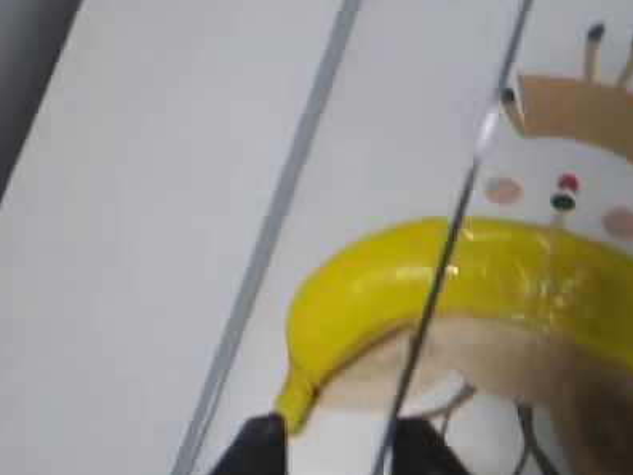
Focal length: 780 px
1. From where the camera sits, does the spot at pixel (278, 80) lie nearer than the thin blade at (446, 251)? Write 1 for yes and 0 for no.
0
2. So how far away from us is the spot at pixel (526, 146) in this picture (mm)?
I'd estimate 290 mm.
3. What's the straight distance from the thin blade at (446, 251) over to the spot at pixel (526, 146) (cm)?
Approximately 5.0 cm.
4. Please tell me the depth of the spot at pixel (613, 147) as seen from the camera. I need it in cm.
Approximately 28.0 cm.
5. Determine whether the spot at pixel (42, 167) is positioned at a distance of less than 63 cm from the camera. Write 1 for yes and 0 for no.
1
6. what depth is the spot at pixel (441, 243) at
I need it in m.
Roughly 0.282 m from the viewpoint.
